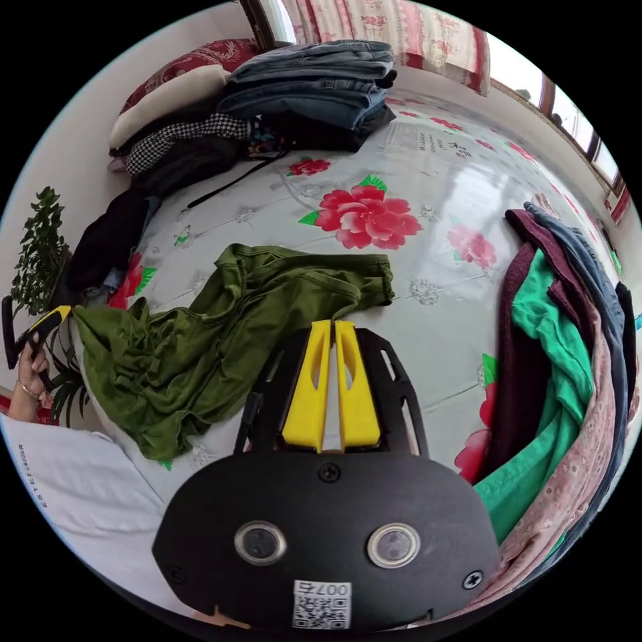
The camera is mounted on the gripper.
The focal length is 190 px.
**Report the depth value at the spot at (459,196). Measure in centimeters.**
25.7 centimeters

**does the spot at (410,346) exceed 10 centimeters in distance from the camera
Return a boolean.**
true

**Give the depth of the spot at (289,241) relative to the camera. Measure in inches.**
10.3 inches

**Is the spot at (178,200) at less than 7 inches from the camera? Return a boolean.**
false

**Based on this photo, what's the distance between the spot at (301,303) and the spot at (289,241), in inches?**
4.6 inches

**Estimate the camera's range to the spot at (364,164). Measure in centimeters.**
30.6 centimeters

